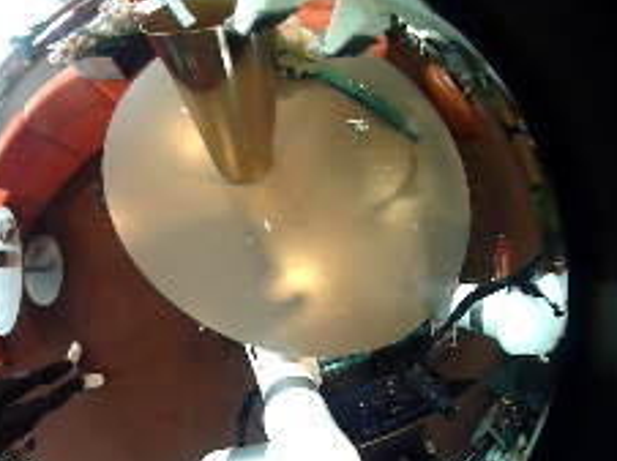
**Estimate the distance between the camera and the point at (241,358). Report lengths in m. Tell me briefly.**
Depth: 0.938 m.

**So how far away from us is the point at (156,459) in this picture? Report lengths in m. Tell me briefly.**
Estimated at 0.560 m.

**The point at (219,315) or the point at (342,298), farther from camera? Answer in a sentence.**
The point at (342,298) is the more distant one.

**Looking at this photo, what's the depth of the point at (129,306)? Report lengths in m. Tell me briefly.**
About 0.806 m from the camera.

**Estimate depth: the point at (99,448). Report lengths in m. Tell me briefly.**
0.368 m from the camera.

